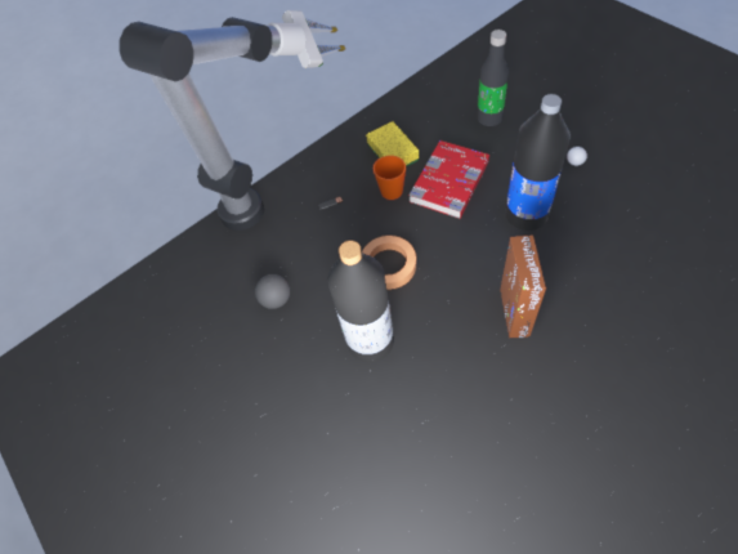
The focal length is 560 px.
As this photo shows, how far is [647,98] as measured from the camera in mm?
1306

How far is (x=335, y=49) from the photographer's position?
1.321 m

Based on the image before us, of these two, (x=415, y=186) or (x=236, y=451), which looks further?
(x=415, y=186)

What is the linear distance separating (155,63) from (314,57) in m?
0.506

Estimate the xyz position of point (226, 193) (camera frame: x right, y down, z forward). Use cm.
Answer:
(-28.5, -16.7, 111.8)

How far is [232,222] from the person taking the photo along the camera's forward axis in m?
1.198

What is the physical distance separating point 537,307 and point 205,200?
1.913m

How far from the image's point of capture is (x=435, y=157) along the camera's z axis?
4.090 ft

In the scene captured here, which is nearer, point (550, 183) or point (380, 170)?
point (550, 183)

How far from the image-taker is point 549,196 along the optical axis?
1066 mm

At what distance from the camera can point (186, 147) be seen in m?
2.695

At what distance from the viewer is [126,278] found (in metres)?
1.190

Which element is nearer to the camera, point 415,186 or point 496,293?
point 496,293

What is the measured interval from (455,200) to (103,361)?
2.516 ft

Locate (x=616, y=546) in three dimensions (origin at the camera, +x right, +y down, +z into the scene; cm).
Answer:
(36.5, 39.6, 86.4)

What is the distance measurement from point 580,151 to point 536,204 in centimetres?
21.9

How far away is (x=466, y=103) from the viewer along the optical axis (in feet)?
4.443
